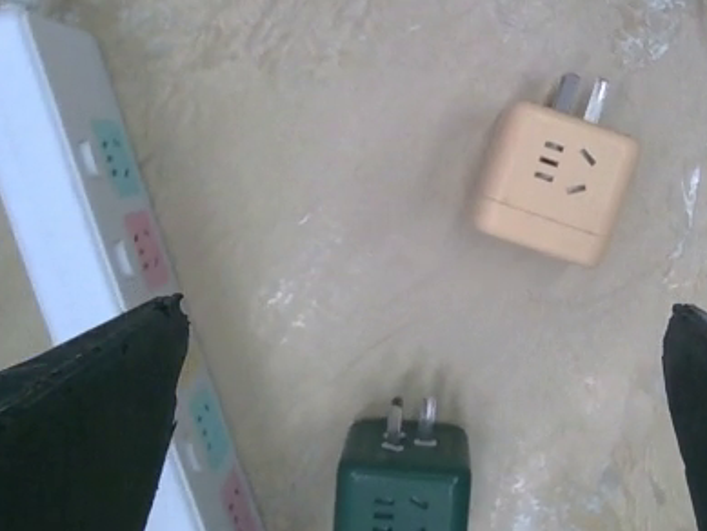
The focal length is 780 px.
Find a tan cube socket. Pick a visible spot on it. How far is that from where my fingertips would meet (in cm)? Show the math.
Where the fingertips would meet: pixel (424, 317), depth ≈ 14.8 cm
Tan cube socket: pixel (564, 162), depth ≈ 31.6 cm
Ahead = object depth − fingertip depth = 31.6 − 14.8 = 16.8 cm
Right of the fingertips ≈ 4.7 cm
Down from the fingertips ≈ -3.5 cm
Distance = √(ahead² + right² + down²) = √(16.8² + 4.7² + (-3.5)²) = 17.8 cm
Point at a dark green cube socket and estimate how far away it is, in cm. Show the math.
Position in the image: (404, 490)
Opposite edges: (337, 503), (467, 512)
Size in pixels = √((467 − 337)² + (512 − 503)²) = 130 px
Physical size ≈ 5.5 cm
Depth = focal length × physical size ÷ size in pixels = 780 × 5.5 ÷ 130 = 33.0 cm
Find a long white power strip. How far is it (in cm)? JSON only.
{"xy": [33, 77], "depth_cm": 28.6}
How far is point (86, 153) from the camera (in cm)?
30.2
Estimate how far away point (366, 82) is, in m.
0.368
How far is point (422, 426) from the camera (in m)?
0.351
